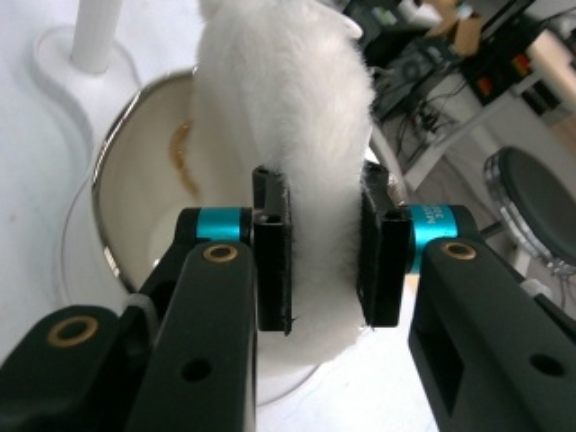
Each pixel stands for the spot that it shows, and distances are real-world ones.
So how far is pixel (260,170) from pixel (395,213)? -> ~0.041 metres.
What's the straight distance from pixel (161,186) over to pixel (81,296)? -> ~0.061 metres.
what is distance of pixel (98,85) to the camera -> ~0.230 metres.
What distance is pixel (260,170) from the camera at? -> ~0.109 metres.
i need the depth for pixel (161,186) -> ~0.193 metres.
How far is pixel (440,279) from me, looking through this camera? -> ~0.068 metres.
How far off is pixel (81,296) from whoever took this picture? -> ~0.173 metres.
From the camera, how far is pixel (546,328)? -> ~0.055 metres.
